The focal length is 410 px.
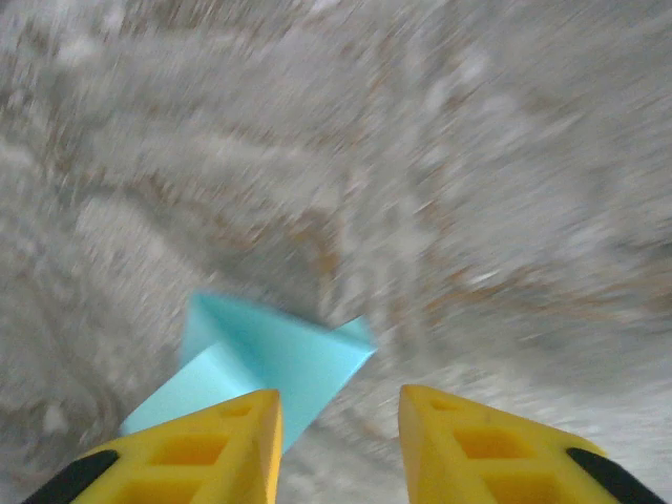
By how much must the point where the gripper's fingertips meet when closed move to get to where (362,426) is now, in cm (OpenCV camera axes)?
(0.9, 3.6, 7.3)

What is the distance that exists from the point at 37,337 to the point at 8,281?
0.045 metres

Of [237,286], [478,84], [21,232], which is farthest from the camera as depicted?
[21,232]

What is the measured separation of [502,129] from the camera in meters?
0.149

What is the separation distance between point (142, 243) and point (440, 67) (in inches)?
6.66

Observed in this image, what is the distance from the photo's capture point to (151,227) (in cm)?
21.5

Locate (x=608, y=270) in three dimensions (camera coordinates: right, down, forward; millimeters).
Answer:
(90, 6, 135)

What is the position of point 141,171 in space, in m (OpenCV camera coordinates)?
(-0.105, -0.043, 0.219)

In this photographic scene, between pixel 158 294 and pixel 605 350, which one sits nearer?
pixel 605 350

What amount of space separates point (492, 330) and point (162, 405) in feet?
0.512

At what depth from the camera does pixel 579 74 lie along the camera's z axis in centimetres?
14.0

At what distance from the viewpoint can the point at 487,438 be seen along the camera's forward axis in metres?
0.072

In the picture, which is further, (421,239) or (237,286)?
(237,286)

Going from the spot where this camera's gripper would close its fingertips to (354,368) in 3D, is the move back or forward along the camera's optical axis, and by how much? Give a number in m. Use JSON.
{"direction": "forward", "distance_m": 0.075}

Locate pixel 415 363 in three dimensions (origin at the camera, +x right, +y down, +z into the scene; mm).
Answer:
(30, 43, 159)

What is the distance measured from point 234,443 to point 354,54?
0.159 metres

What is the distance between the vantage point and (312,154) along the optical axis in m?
0.179

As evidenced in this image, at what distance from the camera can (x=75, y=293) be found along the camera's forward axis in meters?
0.236

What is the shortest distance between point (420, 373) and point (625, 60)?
130 mm

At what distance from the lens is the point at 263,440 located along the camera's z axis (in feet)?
0.244

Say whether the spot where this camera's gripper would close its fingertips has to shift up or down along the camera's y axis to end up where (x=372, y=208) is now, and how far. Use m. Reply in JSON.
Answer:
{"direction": "up", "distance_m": 0.053}

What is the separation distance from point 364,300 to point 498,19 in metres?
0.118

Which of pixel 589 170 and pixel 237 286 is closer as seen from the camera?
pixel 589 170

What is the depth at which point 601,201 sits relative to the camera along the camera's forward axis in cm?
13.7

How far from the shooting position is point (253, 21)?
0.194 metres

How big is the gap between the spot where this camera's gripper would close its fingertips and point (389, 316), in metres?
0.074

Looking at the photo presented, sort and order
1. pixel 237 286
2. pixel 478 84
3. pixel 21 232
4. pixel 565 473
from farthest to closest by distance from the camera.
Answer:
pixel 21 232 → pixel 237 286 → pixel 478 84 → pixel 565 473
